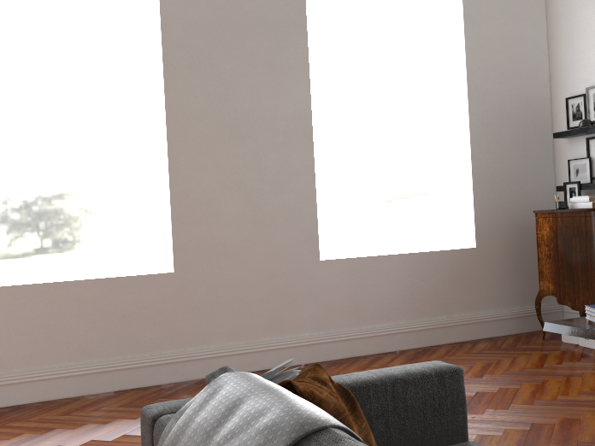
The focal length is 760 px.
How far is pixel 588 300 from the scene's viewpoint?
6276mm

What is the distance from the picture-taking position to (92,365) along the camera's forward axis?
5.89m

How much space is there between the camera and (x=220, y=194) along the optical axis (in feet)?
20.6

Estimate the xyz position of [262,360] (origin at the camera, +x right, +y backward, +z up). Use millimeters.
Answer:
(-294, -6390, -1156)

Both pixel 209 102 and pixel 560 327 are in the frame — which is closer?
pixel 560 327

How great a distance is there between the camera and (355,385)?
281 centimetres

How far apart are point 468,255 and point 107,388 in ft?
11.4

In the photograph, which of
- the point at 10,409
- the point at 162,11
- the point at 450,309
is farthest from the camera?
the point at 450,309

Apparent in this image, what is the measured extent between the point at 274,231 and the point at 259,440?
4.64 meters

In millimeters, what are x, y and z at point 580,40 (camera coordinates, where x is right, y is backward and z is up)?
(2720, -7144, 1757)

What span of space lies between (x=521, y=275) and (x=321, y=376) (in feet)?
17.1

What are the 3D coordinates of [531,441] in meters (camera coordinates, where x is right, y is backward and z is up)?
(1.25, -4.02, -1.17)

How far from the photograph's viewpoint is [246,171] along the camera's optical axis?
6.37m

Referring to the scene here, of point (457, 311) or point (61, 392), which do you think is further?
point (457, 311)

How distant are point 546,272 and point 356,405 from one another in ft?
15.3

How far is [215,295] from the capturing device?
20.6 feet

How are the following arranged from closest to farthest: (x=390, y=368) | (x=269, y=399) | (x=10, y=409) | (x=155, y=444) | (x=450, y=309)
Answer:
1. (x=269, y=399)
2. (x=155, y=444)
3. (x=390, y=368)
4. (x=10, y=409)
5. (x=450, y=309)

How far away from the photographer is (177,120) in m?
6.16

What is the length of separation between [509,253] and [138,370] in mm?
3693

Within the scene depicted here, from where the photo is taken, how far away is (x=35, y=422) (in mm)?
5147

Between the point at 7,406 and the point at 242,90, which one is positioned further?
the point at 242,90

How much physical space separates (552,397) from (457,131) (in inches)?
127

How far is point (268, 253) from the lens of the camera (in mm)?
6435
